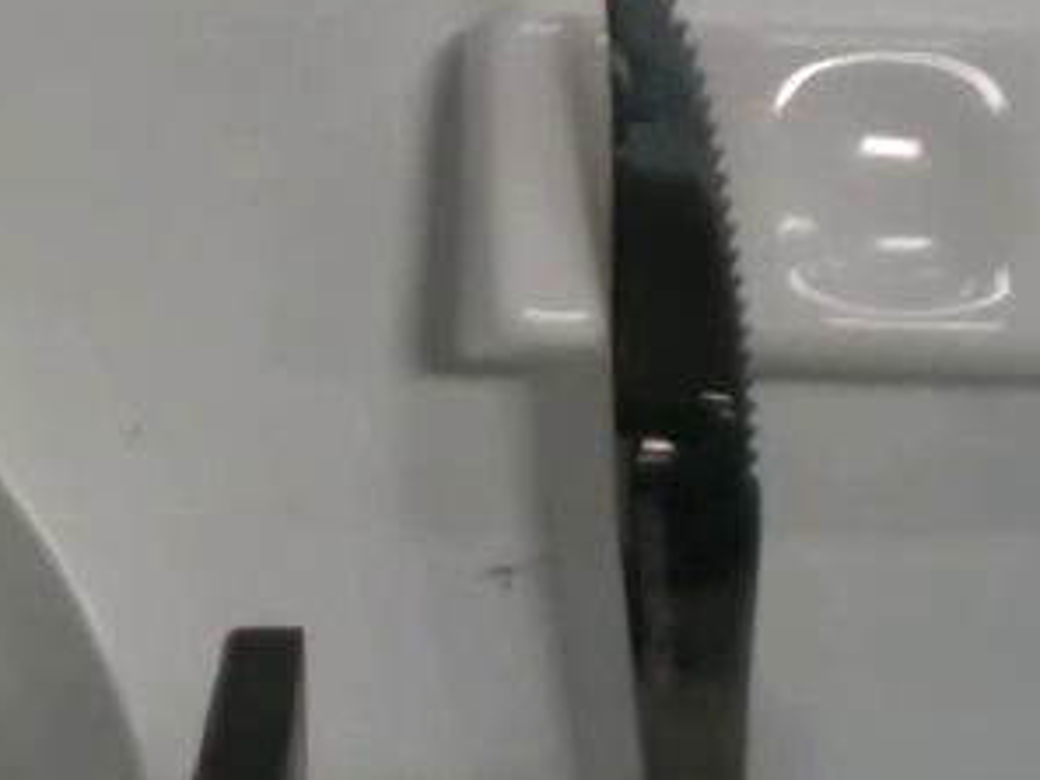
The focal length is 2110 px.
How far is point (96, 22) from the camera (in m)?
0.263
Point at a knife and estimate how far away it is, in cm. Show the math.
Position in the image: (677, 295)
Opposite edges: (617, 472), (754, 465)
Span in the image = √((754 - 617)² + (472 - 465)²) = 137 px
True span ≈ 1.6 cm
Depth = focal length · true span / span in the image = 2110 · 1.6 / 137 = 24.6 cm
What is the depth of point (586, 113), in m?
0.256
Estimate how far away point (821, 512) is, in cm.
26.9
